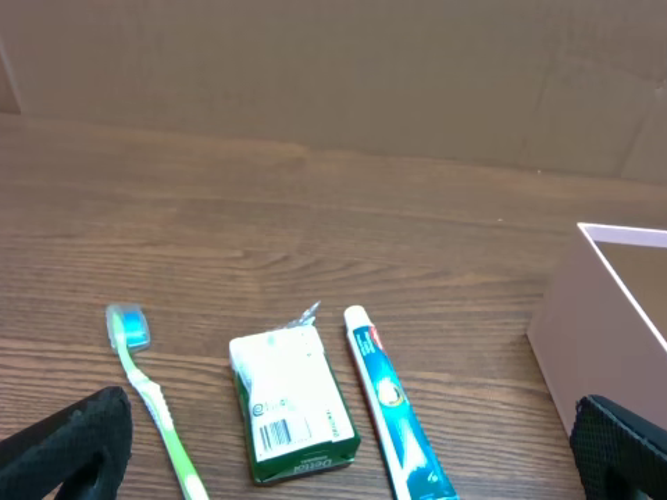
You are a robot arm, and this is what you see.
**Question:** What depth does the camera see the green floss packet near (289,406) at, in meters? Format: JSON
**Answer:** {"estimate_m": 0.244}

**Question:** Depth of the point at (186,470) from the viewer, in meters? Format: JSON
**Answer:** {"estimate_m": 0.231}

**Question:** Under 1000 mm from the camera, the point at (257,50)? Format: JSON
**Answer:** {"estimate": true}

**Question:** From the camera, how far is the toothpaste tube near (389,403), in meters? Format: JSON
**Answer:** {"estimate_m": 0.264}

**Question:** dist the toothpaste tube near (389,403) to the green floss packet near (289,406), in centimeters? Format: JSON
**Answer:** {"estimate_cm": 6.1}

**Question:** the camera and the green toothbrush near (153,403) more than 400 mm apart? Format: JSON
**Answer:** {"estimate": false}

